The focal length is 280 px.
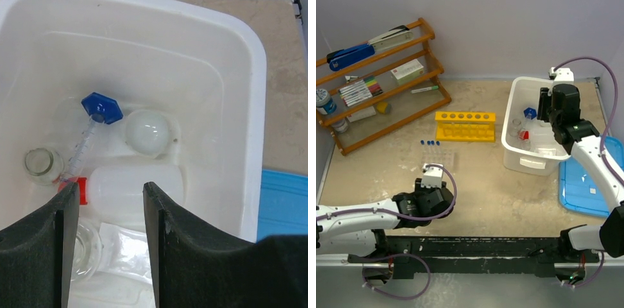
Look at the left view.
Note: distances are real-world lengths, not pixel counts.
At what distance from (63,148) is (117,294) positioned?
200mm

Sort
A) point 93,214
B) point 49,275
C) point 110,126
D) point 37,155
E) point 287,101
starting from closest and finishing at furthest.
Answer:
point 49,275 → point 37,155 → point 93,214 → point 110,126 → point 287,101

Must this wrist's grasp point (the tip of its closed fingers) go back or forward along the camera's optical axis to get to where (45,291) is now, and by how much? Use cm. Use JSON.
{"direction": "back", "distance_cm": 7.6}

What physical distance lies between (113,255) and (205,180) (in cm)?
15.2

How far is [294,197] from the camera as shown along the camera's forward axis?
40.7 cm

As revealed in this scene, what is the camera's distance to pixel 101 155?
1.223 ft

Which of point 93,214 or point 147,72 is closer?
point 147,72

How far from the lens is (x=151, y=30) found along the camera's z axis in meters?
0.260

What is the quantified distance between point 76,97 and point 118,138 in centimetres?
8.5

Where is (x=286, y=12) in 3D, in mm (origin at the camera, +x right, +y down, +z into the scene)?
(215, -234, 491)

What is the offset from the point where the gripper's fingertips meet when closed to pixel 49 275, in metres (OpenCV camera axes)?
(-0.007, 0.018, -0.071)

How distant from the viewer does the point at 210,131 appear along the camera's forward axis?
0.309 metres

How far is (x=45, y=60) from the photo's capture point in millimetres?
281

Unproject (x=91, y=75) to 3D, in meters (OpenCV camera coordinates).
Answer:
(-0.077, -0.096, 0.333)

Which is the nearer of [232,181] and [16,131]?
[232,181]

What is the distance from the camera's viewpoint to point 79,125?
376 millimetres

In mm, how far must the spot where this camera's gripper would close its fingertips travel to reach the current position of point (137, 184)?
194

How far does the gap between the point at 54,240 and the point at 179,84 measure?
27.4 cm

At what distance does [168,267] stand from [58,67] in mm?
283

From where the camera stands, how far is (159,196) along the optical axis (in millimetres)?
119

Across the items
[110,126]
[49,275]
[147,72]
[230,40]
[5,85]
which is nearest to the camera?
[49,275]

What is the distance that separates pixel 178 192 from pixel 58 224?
261mm

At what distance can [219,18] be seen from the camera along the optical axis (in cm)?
24.4

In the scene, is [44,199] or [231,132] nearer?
[231,132]

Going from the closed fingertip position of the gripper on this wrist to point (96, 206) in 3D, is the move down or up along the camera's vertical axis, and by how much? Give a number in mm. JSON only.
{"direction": "down", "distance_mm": 48}

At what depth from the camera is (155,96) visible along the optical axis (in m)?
0.369

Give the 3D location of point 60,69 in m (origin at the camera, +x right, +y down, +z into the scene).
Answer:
(-0.109, -0.099, 0.313)
